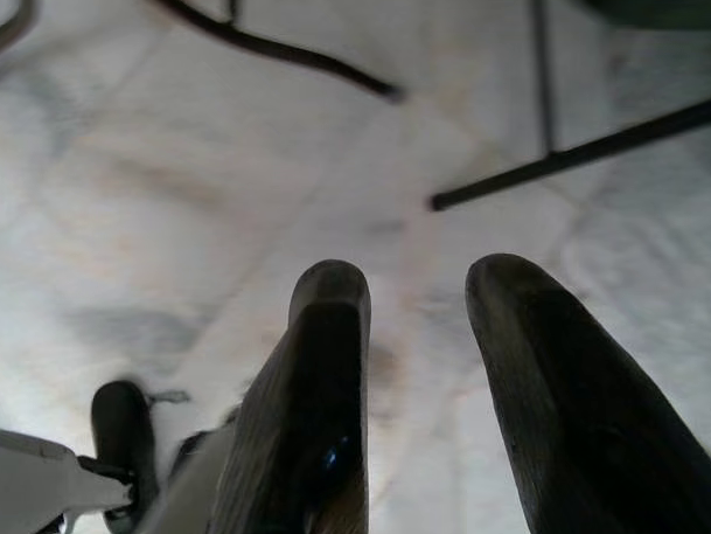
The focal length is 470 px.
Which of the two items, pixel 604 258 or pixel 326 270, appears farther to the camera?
pixel 604 258

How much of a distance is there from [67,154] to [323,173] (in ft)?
1.135

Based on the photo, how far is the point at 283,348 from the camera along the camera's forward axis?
69 mm

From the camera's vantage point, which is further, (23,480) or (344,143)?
(344,143)

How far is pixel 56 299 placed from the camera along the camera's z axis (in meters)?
0.622

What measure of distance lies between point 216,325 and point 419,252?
0.284 metres

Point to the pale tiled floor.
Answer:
[214, 163]

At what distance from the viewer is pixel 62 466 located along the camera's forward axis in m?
0.414

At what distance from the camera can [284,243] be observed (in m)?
0.633

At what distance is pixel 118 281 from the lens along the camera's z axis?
62.5 cm

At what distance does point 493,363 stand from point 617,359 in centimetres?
2.5

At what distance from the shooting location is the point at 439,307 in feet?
2.059

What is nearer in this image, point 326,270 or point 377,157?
point 326,270

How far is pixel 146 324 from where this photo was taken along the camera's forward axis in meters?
0.622

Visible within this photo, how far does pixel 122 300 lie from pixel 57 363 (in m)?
0.115

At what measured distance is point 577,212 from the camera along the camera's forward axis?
64.5 cm

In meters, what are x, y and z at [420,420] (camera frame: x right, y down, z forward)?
(0.085, 0.199, 0.619)

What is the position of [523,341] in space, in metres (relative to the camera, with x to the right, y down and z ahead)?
(0.025, 0.011, 0.071)
